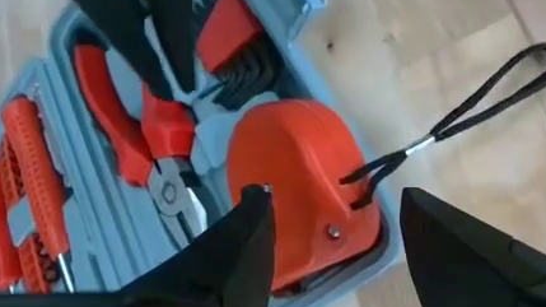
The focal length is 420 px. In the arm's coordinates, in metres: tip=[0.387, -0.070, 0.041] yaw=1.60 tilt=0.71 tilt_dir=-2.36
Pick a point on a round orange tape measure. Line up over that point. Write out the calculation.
Round orange tape measure: pixel (302, 210)
Spot straight below the gripper: (356, 208)
Error right in the image ~ -0.017 m
Error up in the image ~ -0.001 m
Image right, in the arm's axes = (cos(yaw), sin(yaw)) = (cos(1.60), sin(1.60)) = (-0.029, 1.000)
Image up, in the arm's axes = (-sin(yaw), cos(yaw)) = (-1.000, -0.029)
Move = error right * image right + error up * image up = -0.017 * (-0.029, 1.000) + (-0.001) * (-1.000, -0.029) = (0.001, -0.017) m
New position = tip + move = (0.387, -0.070) + (0.001, -0.017) = (0.388, -0.087) m
Length of the move = sqrt(0.001**2 + (-0.017)**2) = 0.017 m
Already lined up (within 0.02 m)? 0.017 < 0.02, so yes
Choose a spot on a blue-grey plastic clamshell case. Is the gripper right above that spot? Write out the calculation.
Blue-grey plastic clamshell case: pixel (51, 74)
Spot straight below the gripper: (356, 208)
Error right in the image ~ -0.182 m
Error up in the image ~ 0.068 m
Image right, in the arm's axes = (cos(yaw), sin(yaw)) = (cos(1.60), sin(1.60)) = (-0.029, 1.000)
Image up, in the arm's axes = (-sin(yaw), cos(yaw)) = (-1.000, -0.029)
Move = error right * image right + error up * image up = -0.182 * (-0.029, 1.000) + 0.068 * (-1.000, -0.029) = (-0.063, -0.184) m
New position = tip + move = (0.387, -0.070) + (-0.063, -0.184) = (0.324, -0.254) m
Length of the move = sqrt((-0.063)**2 + (-0.184)**2) = 0.194 m
Lined up (within 0.02 m)? 0.194 >= 0.02, so no
